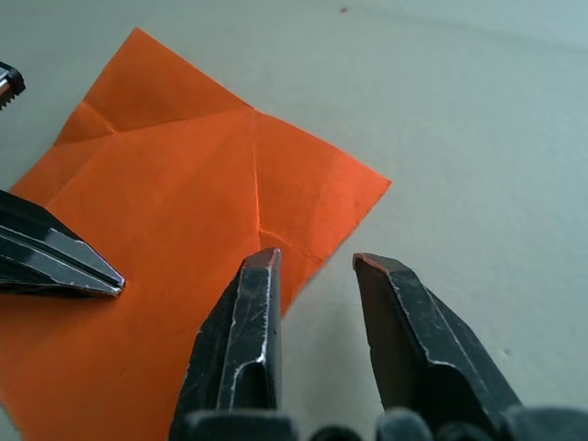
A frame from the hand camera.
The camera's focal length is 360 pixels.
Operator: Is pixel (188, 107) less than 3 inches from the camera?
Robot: no
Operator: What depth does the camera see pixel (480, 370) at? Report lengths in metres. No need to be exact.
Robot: 0.06 metres
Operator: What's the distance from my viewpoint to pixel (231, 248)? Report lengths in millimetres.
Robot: 134 millimetres
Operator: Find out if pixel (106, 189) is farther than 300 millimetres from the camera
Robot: no
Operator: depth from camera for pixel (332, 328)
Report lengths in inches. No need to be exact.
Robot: 4 inches
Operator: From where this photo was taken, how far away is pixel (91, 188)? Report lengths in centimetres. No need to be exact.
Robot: 16 centimetres
